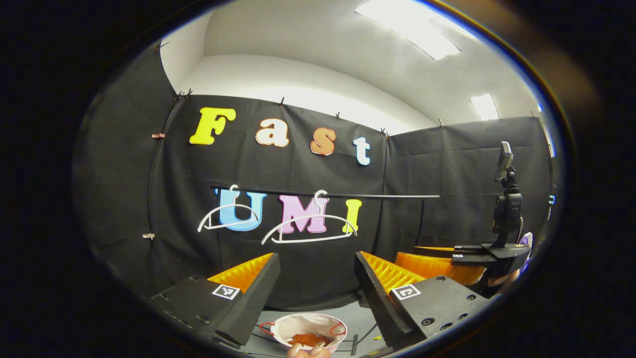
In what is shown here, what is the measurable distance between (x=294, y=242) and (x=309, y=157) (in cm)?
69.0

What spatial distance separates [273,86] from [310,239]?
1765 mm

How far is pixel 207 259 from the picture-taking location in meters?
0.74

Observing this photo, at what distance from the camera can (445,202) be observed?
2.878 ft

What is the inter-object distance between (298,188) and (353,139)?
2.265 feet

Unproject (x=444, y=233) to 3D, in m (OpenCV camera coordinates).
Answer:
(0.905, 0.421, 0.807)

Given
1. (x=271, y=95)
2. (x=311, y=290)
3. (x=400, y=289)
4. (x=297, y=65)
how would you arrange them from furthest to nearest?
(x=297, y=65)
(x=271, y=95)
(x=311, y=290)
(x=400, y=289)

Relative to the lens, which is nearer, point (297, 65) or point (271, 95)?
point (271, 95)

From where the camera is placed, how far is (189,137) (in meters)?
0.82

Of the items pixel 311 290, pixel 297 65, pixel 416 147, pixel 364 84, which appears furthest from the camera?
pixel 364 84

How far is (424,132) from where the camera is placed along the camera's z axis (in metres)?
1.11

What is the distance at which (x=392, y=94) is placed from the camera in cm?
210.5

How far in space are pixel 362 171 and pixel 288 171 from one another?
2.038 ft

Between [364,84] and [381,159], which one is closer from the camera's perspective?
[381,159]

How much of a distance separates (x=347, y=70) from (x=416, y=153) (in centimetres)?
190.0

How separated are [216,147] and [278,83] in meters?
1.20

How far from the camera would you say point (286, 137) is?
1107 millimetres

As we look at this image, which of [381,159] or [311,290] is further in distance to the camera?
[381,159]

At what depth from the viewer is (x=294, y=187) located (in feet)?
3.48

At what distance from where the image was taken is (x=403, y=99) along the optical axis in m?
2.12

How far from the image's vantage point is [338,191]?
117.7cm

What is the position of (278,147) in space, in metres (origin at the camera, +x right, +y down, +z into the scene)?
(-0.278, -0.266, 1.066)

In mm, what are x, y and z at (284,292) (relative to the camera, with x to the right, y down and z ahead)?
(-242, 916, 868)
